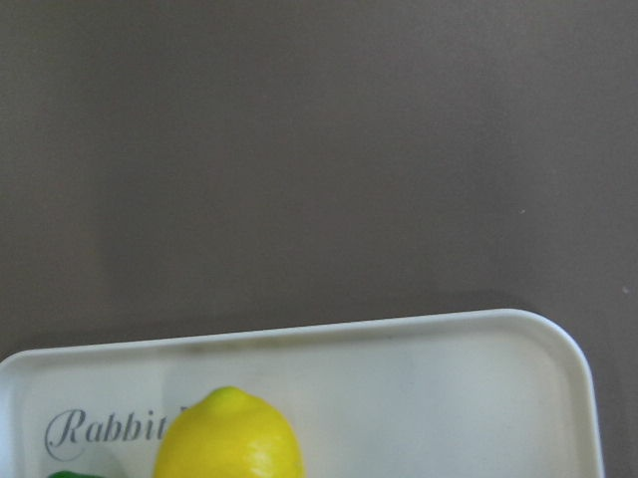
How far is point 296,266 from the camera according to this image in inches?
9.50

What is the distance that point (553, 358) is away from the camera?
215 mm

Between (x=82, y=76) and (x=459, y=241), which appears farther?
(x=82, y=76)

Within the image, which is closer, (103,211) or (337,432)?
(337,432)

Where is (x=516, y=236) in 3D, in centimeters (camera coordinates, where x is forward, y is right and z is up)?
(22.1, 9.4, 0.0)

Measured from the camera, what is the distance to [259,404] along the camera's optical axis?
22.9 cm

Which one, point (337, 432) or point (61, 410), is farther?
point (61, 410)

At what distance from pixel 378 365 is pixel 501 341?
6.0 cm

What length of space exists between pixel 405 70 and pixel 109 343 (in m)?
0.22

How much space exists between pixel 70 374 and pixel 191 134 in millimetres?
150

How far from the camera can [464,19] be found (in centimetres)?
23.2

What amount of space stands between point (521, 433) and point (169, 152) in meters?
0.23

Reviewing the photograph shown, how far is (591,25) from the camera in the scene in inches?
8.71

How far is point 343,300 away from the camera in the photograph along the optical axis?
23.6cm

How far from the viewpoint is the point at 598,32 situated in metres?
0.22

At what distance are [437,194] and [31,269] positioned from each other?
233mm

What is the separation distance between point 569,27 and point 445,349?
16.8 centimetres

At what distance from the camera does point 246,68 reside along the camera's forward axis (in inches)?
9.85

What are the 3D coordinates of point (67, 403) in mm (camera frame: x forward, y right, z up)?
(257, -142, -93)

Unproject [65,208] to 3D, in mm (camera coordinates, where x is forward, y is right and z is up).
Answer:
(266, -147, 17)

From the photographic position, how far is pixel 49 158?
0.27 metres
